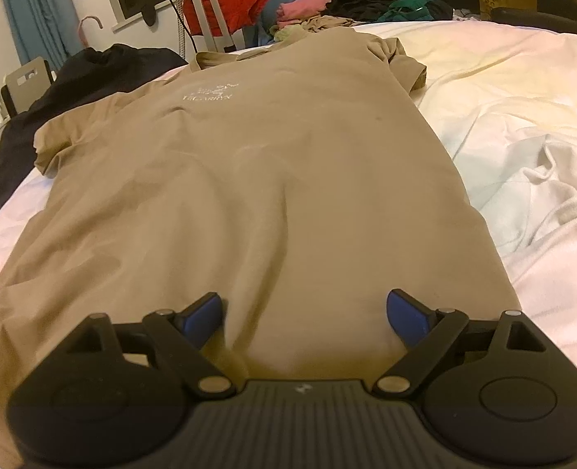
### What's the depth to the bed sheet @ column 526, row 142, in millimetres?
200

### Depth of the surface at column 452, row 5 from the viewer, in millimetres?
1050

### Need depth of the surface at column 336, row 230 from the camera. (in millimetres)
172

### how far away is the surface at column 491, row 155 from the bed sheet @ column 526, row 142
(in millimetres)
45

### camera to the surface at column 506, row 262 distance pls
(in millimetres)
135

